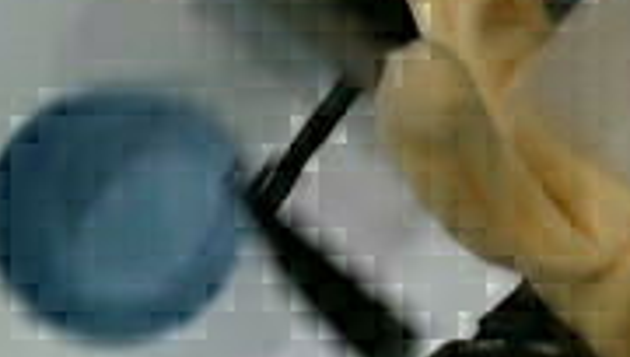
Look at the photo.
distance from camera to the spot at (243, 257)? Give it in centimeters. 50.2 centimeters.
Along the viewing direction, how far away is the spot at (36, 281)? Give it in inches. 20.2 inches.
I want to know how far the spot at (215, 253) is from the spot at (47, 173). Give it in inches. 3.3 inches.
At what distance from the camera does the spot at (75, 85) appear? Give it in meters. 0.500 meters.
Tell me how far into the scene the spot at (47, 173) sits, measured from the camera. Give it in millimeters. 510 millimeters.
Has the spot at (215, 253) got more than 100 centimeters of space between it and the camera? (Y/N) N.
